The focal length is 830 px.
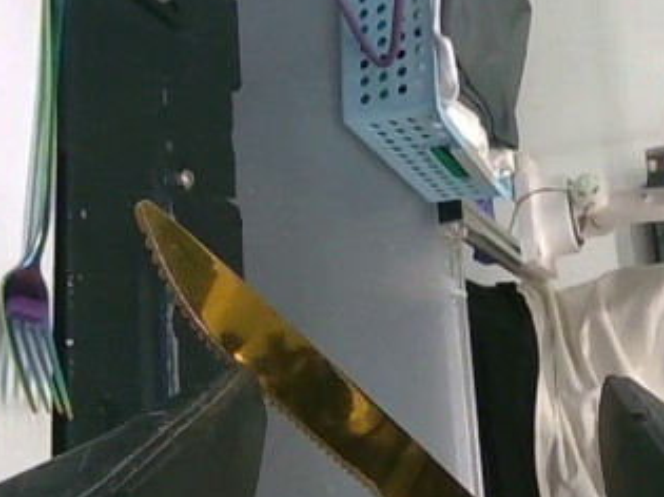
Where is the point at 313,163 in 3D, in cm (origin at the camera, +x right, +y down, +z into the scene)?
(-1.1, -5.9, 59.1)

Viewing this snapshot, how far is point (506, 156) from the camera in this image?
0.758 m

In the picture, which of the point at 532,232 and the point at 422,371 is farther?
the point at 532,232

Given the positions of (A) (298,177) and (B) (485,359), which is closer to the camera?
(A) (298,177)

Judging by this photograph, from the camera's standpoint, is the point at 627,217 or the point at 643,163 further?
the point at 643,163

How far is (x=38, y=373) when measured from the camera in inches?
13.28

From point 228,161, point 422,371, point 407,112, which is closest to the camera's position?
point 228,161

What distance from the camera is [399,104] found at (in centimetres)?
62.3

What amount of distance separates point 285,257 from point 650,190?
2.244 ft

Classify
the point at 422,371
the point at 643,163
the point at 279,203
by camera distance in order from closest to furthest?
the point at 279,203
the point at 422,371
the point at 643,163

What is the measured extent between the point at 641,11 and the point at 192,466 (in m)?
2.397

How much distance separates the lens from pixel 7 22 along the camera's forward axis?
14.10 inches

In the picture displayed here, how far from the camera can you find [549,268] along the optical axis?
43.14 inches

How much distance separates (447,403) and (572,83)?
1720mm

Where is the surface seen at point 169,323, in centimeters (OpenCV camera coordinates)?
(-7.7, 3.7, 41.3)

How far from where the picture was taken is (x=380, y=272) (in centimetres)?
67.4

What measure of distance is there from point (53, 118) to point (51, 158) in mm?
18

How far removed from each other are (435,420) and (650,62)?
5.898ft

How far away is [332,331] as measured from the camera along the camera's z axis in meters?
0.576

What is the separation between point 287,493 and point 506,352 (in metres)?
0.617

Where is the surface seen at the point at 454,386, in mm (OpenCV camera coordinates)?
(121, 136, 801)

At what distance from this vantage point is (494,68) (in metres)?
0.686

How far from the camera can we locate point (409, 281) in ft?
2.407
